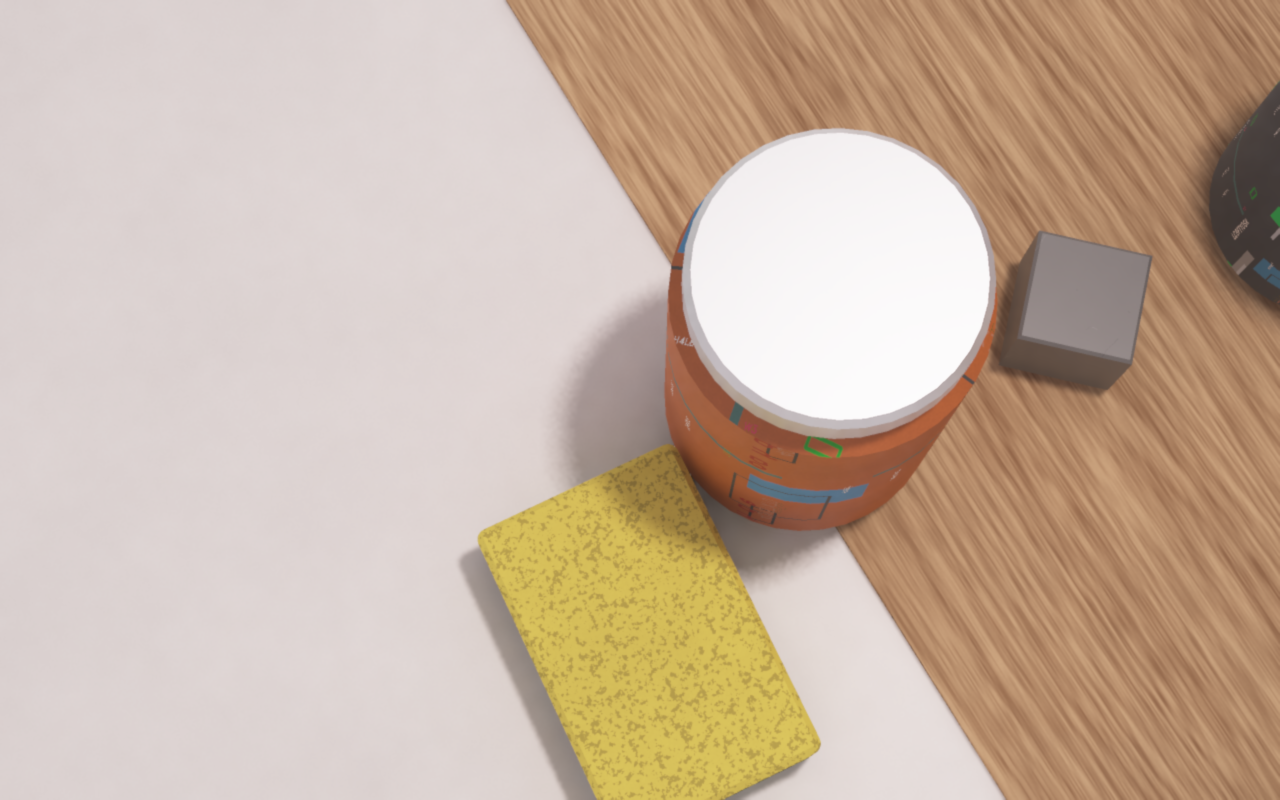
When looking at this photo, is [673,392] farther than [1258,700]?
No

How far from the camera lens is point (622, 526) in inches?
23.49

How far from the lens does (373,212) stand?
64.9cm

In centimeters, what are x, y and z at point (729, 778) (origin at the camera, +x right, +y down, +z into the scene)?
(2.6, 10.8, 58.0)

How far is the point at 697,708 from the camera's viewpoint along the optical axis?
1.918 ft

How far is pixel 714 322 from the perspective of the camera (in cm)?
49.5

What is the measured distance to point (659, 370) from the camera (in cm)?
63.6

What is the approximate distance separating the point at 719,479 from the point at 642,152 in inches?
4.84

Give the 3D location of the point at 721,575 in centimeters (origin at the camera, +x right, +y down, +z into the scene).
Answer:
(2.4, 5.1, 59.3)

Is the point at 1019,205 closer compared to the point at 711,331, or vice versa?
the point at 711,331

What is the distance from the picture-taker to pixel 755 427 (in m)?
0.507

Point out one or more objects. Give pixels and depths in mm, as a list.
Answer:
- jar (824, 325): 494 mm
- sponge (648, 637): 589 mm

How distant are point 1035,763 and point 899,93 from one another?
0.216 m

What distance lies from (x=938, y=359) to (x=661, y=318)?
0.163 meters

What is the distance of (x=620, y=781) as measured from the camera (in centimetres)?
58.0

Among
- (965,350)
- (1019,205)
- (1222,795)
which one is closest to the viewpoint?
(965,350)

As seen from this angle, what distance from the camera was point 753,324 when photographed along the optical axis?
19.47 inches

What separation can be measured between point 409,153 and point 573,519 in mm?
139
